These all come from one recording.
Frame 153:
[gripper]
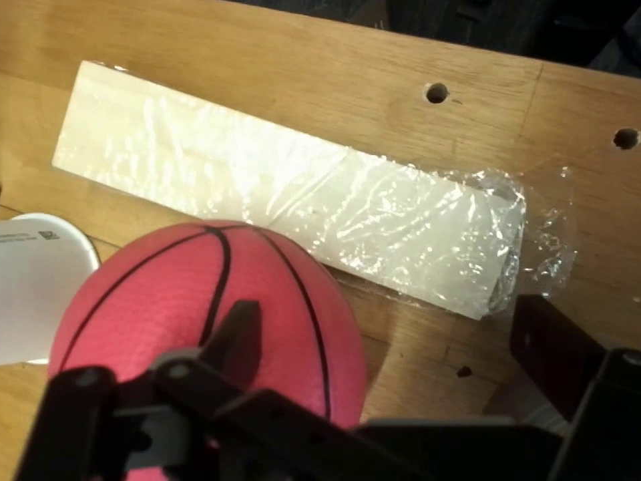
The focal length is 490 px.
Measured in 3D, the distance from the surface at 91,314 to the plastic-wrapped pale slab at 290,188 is 10.1cm.
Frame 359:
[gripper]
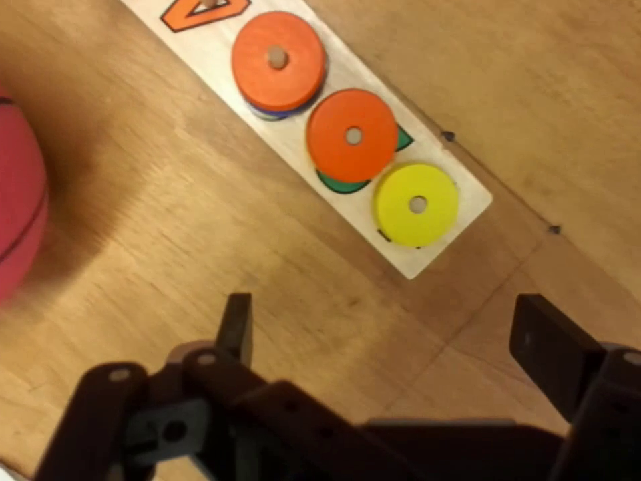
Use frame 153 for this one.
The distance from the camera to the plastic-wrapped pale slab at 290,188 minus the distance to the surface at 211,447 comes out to 10.5cm.
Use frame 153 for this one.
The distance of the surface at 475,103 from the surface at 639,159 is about 7.0cm.
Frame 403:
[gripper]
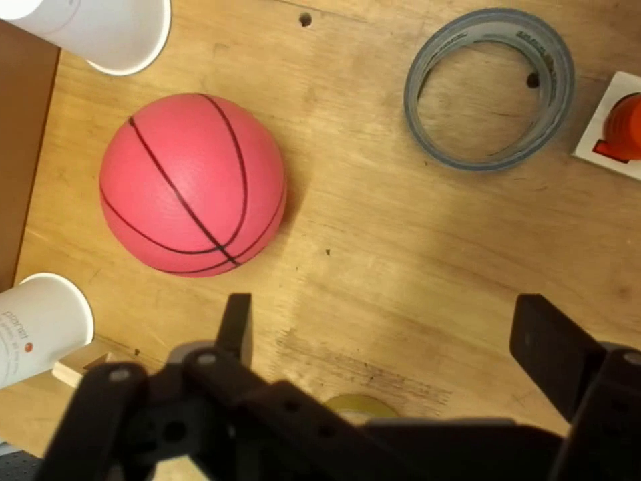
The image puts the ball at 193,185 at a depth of 26.4cm.
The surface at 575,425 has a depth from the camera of 9.1cm.
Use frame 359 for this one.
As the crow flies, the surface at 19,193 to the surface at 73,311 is 8.7cm.
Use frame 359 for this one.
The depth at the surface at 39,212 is 18.4cm.
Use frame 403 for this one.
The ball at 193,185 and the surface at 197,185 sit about 0.2cm from each other.
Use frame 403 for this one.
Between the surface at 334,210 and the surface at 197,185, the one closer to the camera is the surface at 197,185.
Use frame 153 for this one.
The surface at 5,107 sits 28.6cm from the camera.
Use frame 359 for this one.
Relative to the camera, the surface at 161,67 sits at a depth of 21.9cm.
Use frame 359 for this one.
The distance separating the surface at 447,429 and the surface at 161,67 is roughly 19.4cm.
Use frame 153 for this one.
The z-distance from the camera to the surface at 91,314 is 15.3cm.
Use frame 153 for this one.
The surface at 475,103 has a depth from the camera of 22.7cm.
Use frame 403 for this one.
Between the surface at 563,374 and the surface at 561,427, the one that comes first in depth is the surface at 563,374.
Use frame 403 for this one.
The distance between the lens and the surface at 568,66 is 28.6cm.
